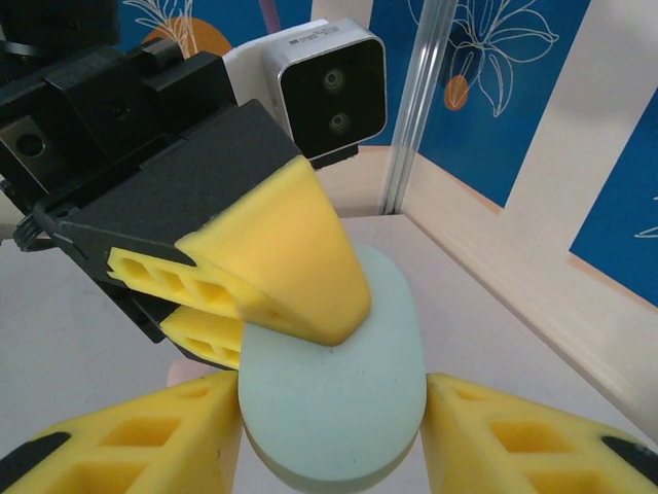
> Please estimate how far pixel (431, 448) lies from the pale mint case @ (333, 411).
24 millimeters
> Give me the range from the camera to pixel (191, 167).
90 millimeters
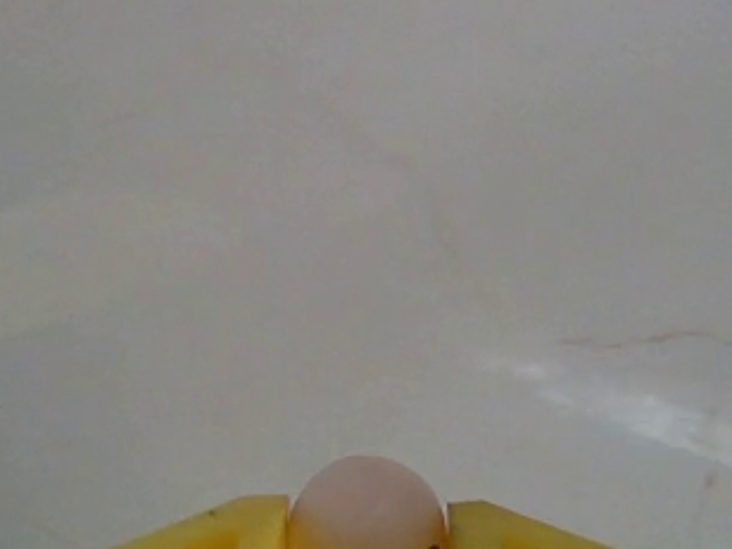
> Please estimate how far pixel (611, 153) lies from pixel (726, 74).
30 millimeters
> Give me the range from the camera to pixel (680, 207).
200 millimeters
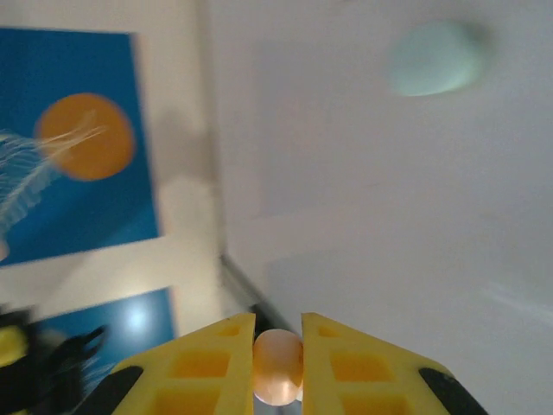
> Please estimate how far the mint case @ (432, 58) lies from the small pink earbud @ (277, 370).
200 millimeters
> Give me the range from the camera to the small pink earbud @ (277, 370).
78 millimeters
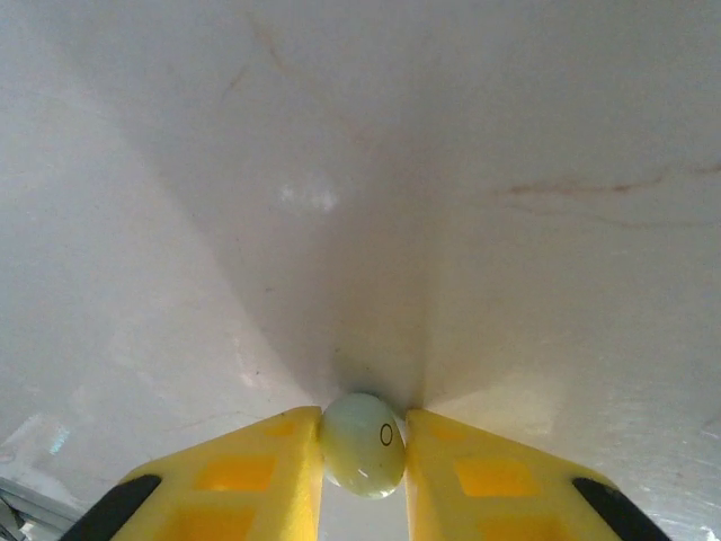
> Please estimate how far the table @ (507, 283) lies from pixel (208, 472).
53 millimeters
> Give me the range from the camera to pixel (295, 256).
75 millimeters
